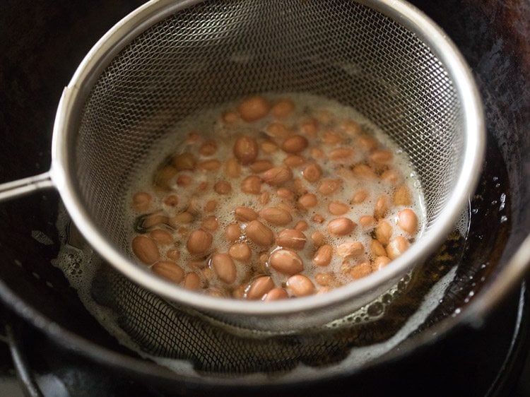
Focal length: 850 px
What's the camera depth reading for the brown peanut at pixel (286, 261)? Give it in centimetres. Format: JSON

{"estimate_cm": 33.9}

The brown peanut at pixel (286, 261) — how wide is it in reality? Give it in centimetres. Format: JSON

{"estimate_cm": 1.0}

